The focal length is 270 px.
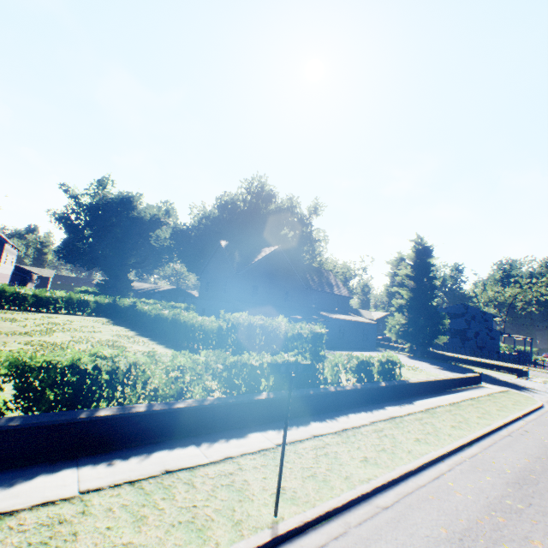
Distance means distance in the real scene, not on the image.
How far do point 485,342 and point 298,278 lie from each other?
125 feet

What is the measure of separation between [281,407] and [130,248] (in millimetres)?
67681

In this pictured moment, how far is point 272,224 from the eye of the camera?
174 ft

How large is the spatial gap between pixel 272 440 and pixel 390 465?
2.85m

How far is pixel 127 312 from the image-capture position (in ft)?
98.0

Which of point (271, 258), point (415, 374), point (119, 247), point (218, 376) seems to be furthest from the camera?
point (119, 247)

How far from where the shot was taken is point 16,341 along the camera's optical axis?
47.0 feet

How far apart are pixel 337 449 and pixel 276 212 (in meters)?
47.0

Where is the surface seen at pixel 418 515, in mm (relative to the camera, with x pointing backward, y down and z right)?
(-5043, 4436, 2655)

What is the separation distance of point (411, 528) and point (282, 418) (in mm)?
4330

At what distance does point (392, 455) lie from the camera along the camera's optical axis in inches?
276

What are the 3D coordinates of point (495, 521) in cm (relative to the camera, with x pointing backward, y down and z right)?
(-513, 464, 414)

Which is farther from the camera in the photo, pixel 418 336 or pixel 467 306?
pixel 467 306

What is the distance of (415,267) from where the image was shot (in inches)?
1457

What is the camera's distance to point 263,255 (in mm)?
32719

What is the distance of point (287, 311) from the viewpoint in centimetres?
3134

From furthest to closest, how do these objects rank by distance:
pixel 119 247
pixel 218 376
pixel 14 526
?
pixel 119 247, pixel 218 376, pixel 14 526

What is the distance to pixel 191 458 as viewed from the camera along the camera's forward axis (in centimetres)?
570

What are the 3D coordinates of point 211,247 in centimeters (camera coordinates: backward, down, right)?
(-4744, -467, -1090)

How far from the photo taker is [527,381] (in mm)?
24547

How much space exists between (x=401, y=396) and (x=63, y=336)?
19.8 meters

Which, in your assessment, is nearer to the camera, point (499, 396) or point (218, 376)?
point (218, 376)

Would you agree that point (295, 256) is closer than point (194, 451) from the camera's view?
No
